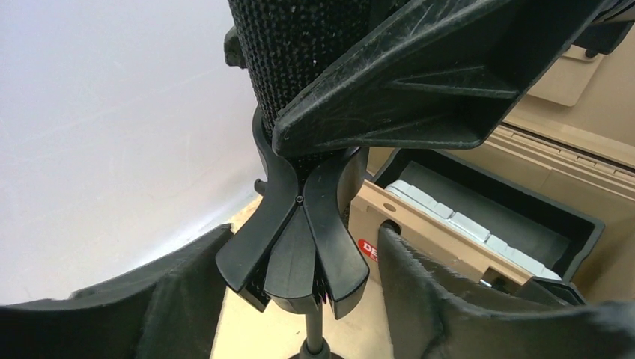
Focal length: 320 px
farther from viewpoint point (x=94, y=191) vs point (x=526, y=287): point (x=94, y=191)
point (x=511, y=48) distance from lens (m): 0.09
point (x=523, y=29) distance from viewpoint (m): 0.09
